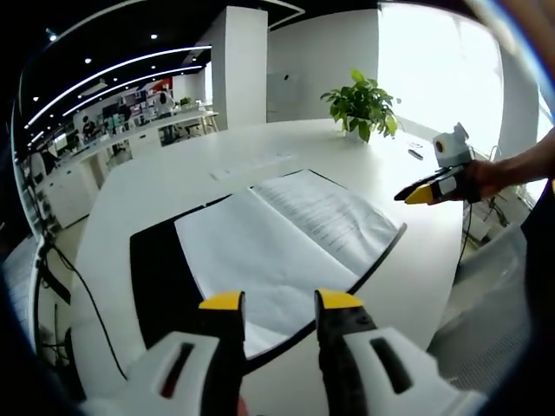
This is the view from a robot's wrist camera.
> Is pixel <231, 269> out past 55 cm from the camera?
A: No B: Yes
A
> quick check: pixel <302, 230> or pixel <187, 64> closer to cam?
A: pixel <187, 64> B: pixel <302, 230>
B
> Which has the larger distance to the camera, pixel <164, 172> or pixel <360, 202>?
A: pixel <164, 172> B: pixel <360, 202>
A
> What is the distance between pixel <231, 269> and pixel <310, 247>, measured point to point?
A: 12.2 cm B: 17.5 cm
A
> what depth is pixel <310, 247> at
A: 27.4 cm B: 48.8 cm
A
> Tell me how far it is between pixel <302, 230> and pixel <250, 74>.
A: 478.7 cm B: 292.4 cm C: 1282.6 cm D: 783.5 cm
B
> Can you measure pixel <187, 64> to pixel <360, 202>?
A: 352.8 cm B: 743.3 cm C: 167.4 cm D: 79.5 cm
B
